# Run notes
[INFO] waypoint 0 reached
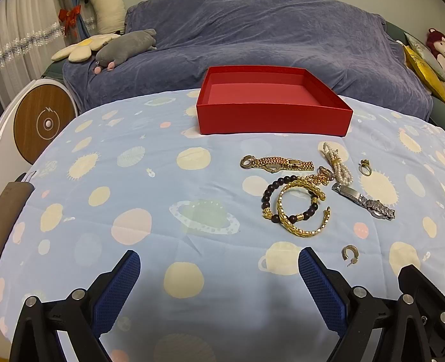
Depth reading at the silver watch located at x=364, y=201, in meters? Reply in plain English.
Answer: Depth: 0.185 m.
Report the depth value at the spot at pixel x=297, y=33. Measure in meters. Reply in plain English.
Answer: About 0.907 m from the camera.
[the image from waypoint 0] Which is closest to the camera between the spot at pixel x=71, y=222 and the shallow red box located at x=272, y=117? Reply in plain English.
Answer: The closer one is the spot at pixel x=71, y=222.
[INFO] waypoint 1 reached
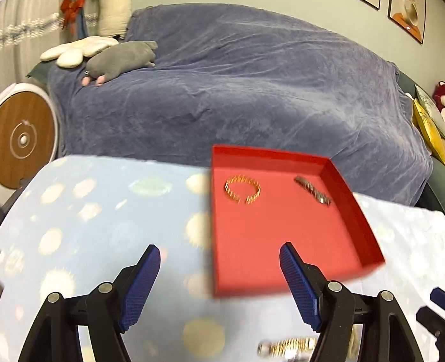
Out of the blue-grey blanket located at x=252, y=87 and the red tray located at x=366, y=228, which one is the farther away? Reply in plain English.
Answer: The blue-grey blanket is further.
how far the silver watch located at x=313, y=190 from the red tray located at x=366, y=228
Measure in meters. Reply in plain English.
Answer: I get 0.130 m.
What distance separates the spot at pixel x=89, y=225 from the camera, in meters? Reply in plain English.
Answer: About 0.243 m from the camera.
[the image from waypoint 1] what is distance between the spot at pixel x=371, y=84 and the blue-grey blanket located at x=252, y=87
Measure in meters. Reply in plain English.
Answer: That's roughly 0.929 m.
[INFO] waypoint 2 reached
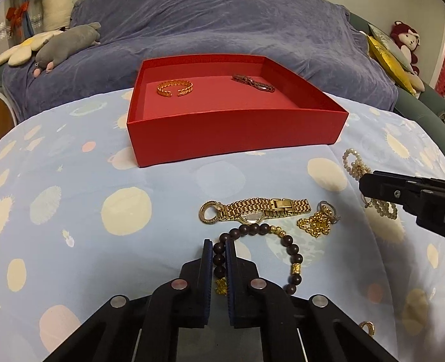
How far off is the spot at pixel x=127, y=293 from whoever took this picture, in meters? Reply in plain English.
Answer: 0.103 m, roughly.
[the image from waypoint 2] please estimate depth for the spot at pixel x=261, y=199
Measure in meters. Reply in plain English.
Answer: I'd say 0.157 m.
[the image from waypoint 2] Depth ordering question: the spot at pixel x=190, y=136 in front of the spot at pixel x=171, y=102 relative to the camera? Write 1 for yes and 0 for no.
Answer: 1
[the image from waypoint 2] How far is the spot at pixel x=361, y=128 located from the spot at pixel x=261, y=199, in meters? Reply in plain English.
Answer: Around 0.243 m.
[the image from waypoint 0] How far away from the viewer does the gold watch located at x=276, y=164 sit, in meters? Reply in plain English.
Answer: About 0.234 m.
